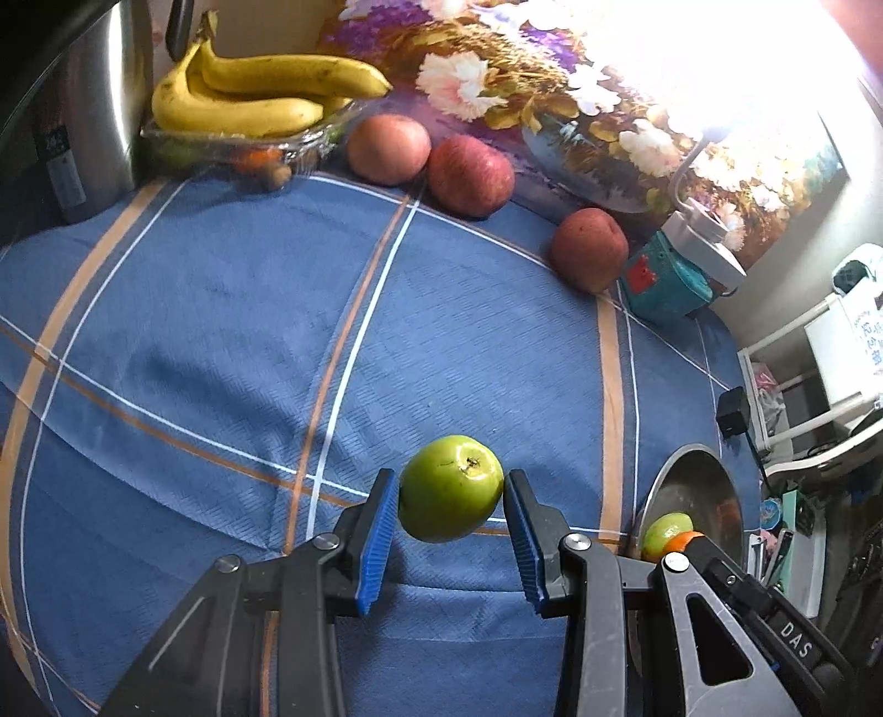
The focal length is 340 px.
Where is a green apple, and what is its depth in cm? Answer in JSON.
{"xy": [452, 483], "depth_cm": 10.9}
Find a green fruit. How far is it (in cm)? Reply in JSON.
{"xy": [673, 524], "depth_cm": 21.0}
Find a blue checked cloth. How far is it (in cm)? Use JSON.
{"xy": [216, 359], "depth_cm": 15.8}
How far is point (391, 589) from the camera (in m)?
0.153
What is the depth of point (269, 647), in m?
0.115
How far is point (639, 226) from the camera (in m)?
0.316
